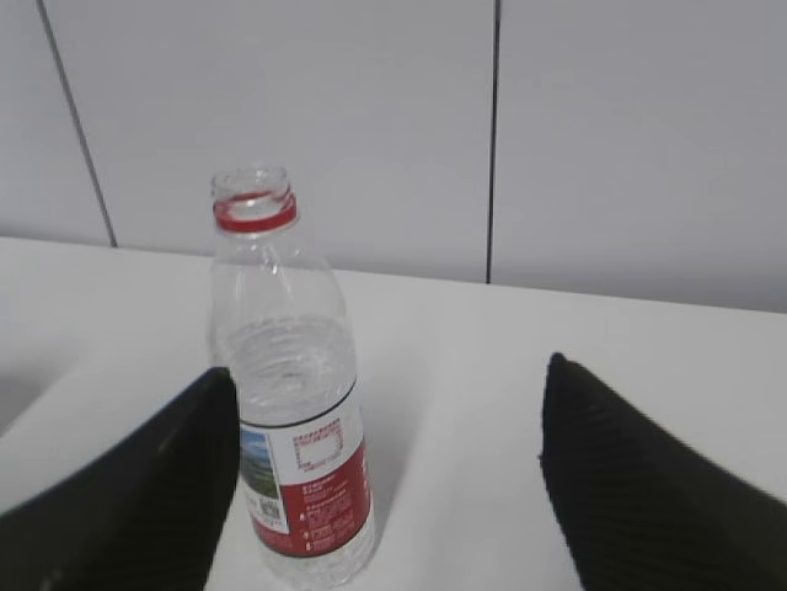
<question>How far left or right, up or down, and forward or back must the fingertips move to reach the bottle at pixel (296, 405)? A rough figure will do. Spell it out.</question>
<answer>Four centimetres to the left, eight centimetres down and eleven centimetres forward</answer>
